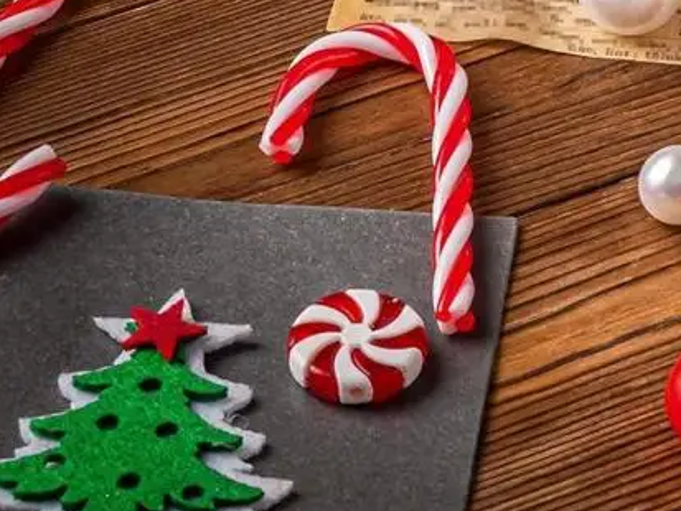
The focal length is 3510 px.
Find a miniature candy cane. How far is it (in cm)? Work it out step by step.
Location: (444, 137)
Edges: (338, 35), (470, 328)
Apparent size = √((470 − 338)² + (328 − 35)²) = 321 px
Real size ≈ 5.4 cm
Distance = focal length × real size / apparent size = 3510 × 5.4 / 321 = 59.0 cm
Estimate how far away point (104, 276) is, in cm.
57.1
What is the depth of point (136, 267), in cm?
57.2
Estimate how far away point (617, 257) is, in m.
0.58
